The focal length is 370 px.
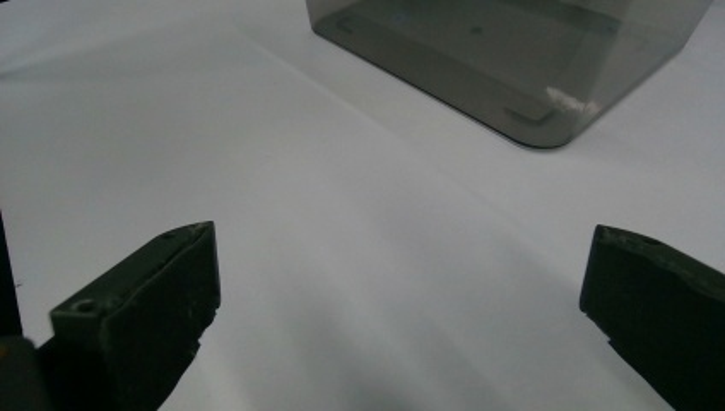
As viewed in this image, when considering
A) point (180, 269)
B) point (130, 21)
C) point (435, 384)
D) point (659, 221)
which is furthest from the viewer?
point (130, 21)

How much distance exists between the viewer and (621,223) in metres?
0.160

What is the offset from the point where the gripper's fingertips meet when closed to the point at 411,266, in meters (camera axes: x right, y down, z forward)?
(0.012, 0.019, 0.046)

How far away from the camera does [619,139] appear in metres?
0.192

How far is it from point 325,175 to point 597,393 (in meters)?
0.145

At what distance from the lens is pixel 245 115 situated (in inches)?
9.40

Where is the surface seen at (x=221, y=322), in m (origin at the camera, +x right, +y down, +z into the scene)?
(-0.057, 0.047, 0.150)

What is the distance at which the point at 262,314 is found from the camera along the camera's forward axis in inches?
5.93

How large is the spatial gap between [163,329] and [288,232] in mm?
112

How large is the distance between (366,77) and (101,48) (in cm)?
25.2

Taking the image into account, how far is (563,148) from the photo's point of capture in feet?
0.632

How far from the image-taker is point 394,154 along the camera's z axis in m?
0.202

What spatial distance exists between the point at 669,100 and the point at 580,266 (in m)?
0.132

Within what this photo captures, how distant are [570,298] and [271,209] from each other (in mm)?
137

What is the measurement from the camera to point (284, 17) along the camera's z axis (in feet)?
1.070

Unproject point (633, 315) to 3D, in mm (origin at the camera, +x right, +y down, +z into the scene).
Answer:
(55, 22, 75)

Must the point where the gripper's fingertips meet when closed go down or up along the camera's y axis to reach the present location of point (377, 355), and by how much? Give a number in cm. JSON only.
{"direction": "down", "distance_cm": 4.8}

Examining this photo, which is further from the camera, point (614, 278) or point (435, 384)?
point (435, 384)

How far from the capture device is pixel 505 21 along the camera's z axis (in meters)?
0.281

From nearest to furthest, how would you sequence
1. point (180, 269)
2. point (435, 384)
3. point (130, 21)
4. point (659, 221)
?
point (180, 269)
point (435, 384)
point (659, 221)
point (130, 21)

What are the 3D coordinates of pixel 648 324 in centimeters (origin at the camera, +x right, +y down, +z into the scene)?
(5.6, 2.3, 7.2)

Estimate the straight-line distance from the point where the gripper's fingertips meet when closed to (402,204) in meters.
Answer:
0.068

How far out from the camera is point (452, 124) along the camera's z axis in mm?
213

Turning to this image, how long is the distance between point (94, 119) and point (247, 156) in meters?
0.130

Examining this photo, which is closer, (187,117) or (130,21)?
(187,117)

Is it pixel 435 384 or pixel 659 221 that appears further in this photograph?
pixel 659 221

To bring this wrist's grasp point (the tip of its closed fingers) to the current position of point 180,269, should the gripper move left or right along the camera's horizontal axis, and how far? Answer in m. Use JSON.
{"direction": "left", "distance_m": 0.043}
